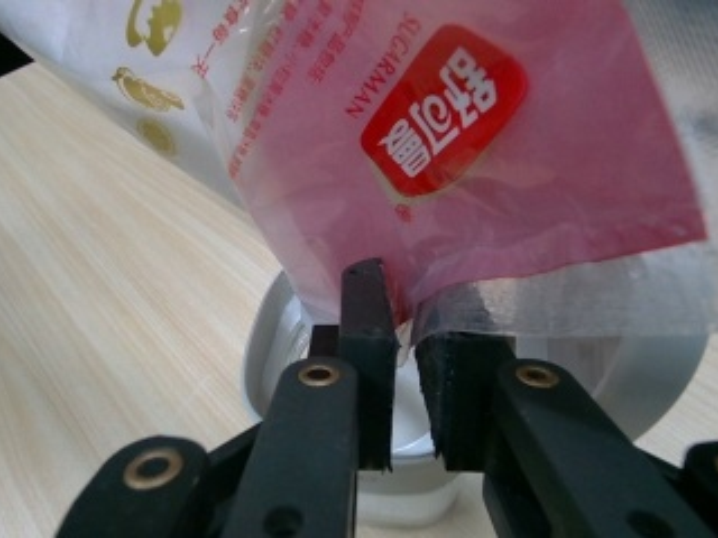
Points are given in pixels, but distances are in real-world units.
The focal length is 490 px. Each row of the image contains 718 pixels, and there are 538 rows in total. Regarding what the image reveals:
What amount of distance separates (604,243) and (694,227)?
0.43 inches

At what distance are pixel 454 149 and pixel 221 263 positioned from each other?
0.846 ft

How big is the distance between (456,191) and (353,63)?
26 mm

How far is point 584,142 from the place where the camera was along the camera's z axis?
0.065 metres

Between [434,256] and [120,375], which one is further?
[120,375]

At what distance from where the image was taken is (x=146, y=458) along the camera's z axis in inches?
2.29

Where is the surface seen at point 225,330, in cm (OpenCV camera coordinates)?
(-7.7, 3.5, 28.1)

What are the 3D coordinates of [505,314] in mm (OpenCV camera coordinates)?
(24, 7, 78)

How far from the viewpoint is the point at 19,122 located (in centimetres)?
43.1

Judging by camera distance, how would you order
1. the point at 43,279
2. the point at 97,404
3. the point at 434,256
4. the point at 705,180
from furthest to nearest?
the point at 43,279, the point at 97,404, the point at 434,256, the point at 705,180

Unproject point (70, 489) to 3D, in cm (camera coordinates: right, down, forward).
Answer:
(-13.9, 10.7, 23.4)

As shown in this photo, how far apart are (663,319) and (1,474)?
296 millimetres

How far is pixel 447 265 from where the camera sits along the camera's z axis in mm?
85

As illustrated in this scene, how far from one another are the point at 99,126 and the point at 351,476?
0.448 metres

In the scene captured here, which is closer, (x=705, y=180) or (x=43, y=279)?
(x=705, y=180)

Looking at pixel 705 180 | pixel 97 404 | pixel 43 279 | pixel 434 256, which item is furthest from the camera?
pixel 43 279

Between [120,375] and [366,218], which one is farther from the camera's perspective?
[120,375]

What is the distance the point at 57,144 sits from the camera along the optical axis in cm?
40.6

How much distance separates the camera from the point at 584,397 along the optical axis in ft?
0.220

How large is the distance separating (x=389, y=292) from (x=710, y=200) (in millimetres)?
51

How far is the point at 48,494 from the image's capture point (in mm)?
233

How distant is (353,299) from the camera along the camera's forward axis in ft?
0.285

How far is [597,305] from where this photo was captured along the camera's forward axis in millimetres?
73
